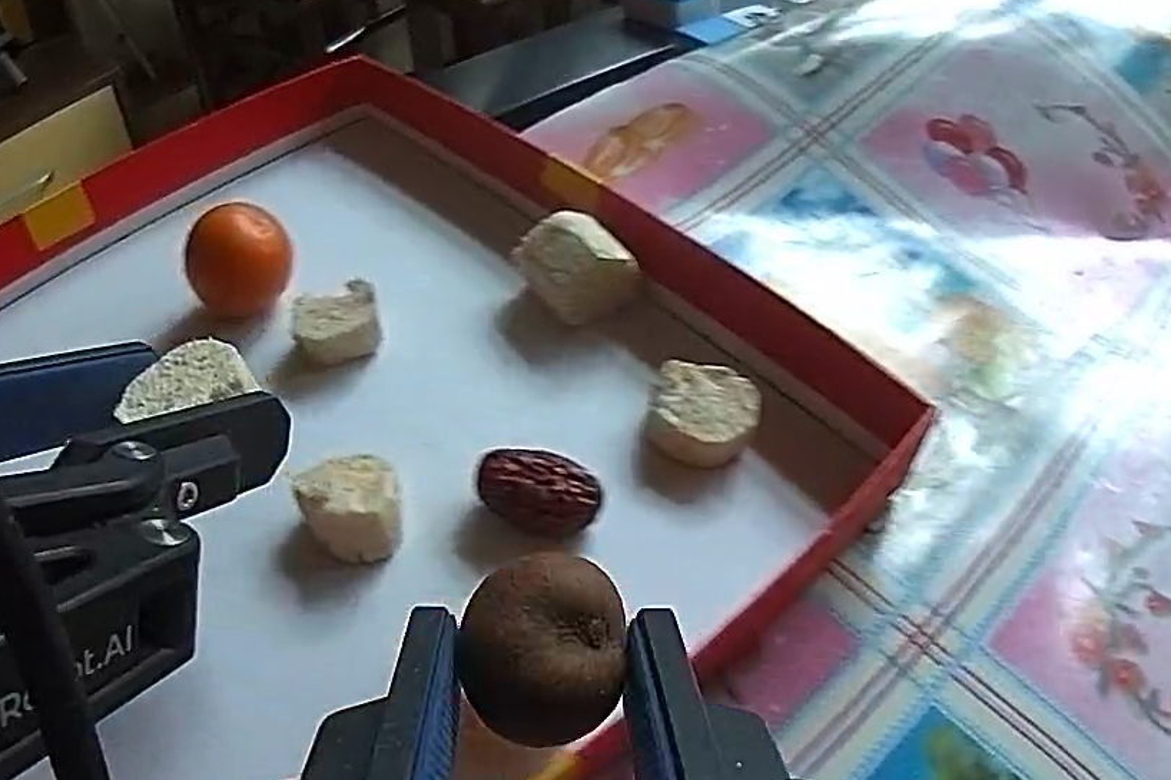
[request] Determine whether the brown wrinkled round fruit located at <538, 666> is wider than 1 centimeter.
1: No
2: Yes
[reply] 2
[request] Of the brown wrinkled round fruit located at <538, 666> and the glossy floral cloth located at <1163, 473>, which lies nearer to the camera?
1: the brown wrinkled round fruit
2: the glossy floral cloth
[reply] 1
